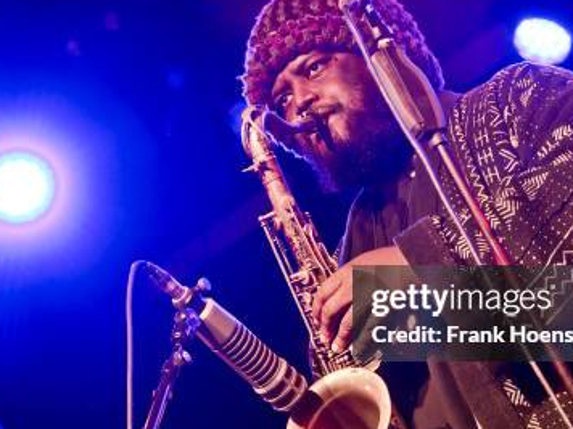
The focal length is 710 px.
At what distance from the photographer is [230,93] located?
531cm

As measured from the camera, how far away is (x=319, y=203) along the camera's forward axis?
477 cm

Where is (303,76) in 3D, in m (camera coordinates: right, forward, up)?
(0.09, 3.99, 0.78)

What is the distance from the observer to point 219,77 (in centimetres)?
531

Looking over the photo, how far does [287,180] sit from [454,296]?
232 centimetres

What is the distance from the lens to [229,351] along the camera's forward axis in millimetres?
2905

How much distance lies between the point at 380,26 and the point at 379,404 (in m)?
1.48

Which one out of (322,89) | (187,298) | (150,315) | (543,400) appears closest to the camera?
(543,400)

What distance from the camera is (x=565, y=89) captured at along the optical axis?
2.60 meters

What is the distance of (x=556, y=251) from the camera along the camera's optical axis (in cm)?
213

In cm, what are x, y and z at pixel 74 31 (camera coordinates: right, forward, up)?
(-155, 512, 134)

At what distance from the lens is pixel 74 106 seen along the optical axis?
5237 mm

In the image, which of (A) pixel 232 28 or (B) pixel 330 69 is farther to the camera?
(A) pixel 232 28

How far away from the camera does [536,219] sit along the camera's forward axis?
223 cm

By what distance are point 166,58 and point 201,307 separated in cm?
289

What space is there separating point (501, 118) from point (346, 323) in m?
0.97

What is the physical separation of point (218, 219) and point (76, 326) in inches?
51.0

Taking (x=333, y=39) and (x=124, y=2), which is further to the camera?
(x=124, y=2)

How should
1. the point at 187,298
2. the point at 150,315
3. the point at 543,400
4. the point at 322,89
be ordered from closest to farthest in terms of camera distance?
the point at 543,400, the point at 187,298, the point at 322,89, the point at 150,315

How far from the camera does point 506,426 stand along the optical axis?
85.0 inches

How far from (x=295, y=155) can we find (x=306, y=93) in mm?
387

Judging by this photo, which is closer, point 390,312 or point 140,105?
point 390,312

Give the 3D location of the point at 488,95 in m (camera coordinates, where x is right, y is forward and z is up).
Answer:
(0.79, 2.81, 0.47)
